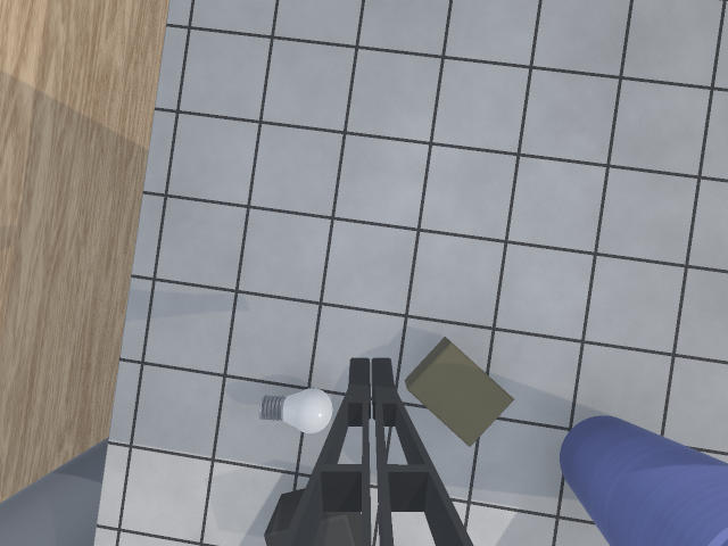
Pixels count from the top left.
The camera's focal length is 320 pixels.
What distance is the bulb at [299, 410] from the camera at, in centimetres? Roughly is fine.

18cm

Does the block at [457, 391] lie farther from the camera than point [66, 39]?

No

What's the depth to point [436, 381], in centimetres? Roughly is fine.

18cm

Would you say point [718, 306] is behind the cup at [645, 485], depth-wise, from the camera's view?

Yes

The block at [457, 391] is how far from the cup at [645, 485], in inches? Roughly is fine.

3in

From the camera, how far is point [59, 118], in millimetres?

433mm

